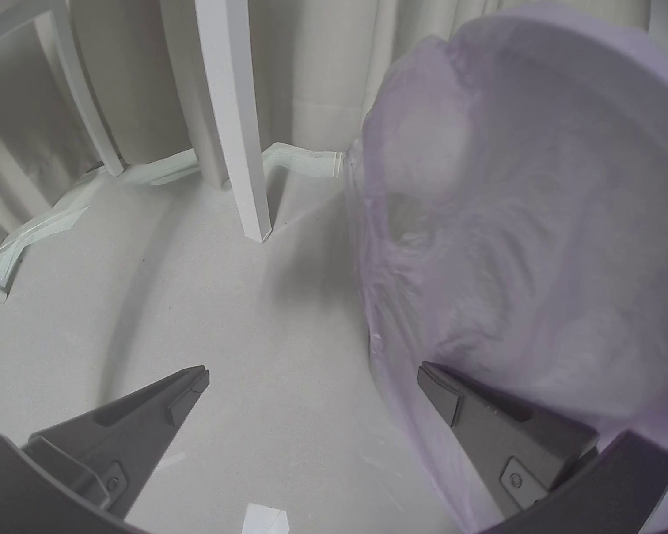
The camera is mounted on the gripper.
- In three-dimensional space, how far apart are the spot at pixel [268, 110] and the spot at pixel [248, 212]? A rough figure will do.
- 21 centimetres
- In three-dimensional space, how far apart are the spot at pixel [265, 353] and the spot at pixel [136, 235]? A rough figure will do.
- 26 centimetres
- In three-dimensional space, how far apart are the spot at pixel [157, 346] and the spot at pixel [274, 85]? A rough figure will do.
- 38 centimetres
- depth from camera for the spot at pixel [157, 346]
A rough figure will do.
- 19 centimetres
- depth from camera for the spot at pixel [248, 212]
A rough figure will do.
- 23 centimetres
- distance from camera to the spot at pixel [274, 85]? A rough figure will do.
- 27 centimetres
